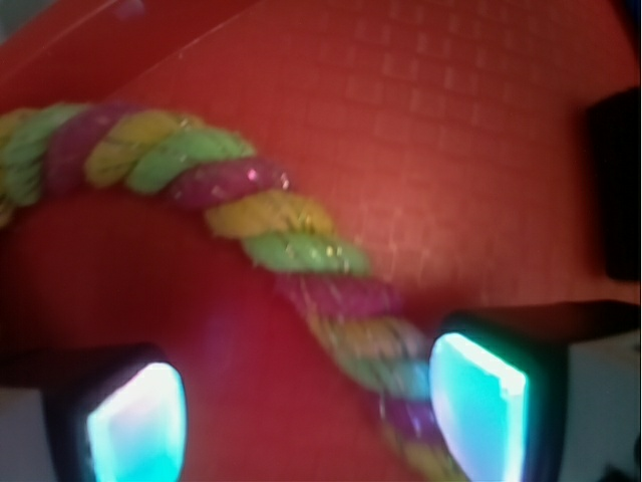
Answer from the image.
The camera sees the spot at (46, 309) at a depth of 79 millimeters.
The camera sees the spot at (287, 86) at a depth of 88 millimeters.
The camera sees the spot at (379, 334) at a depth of 76 millimeters.
